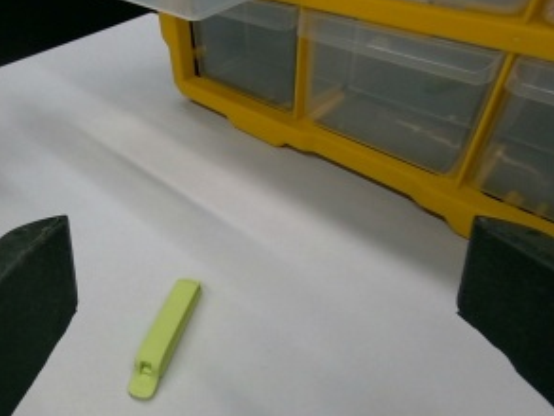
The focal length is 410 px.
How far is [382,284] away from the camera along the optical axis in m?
0.234

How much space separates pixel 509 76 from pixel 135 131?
27.4cm

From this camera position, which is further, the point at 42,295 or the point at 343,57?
the point at 343,57

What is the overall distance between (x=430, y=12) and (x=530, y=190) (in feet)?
0.360

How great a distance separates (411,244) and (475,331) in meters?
0.060

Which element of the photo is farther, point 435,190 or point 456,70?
point 435,190

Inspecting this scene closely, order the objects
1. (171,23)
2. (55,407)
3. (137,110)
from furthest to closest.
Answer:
(137,110) → (171,23) → (55,407)

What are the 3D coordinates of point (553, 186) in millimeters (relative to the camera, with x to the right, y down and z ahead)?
(143, -11, 231)

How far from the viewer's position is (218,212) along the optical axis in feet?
0.900

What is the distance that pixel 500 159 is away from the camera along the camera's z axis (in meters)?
0.239

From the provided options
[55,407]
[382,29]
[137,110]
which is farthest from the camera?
[137,110]

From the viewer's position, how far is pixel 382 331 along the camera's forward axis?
213 mm

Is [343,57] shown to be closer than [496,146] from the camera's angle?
No

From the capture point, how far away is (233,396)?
187 mm

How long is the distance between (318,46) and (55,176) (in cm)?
21.6

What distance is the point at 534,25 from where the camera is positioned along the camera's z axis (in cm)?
19.3

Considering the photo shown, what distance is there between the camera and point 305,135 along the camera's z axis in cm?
30.5

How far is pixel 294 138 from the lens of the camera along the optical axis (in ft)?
1.027

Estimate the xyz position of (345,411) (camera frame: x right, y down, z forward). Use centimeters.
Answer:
(2.9, 8.9, 18.4)

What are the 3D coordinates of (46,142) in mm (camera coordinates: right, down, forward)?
(-201, -57, 336)

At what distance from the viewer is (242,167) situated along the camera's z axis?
311mm

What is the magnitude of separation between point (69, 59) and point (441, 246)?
1.483 feet

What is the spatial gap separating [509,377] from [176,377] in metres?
0.152
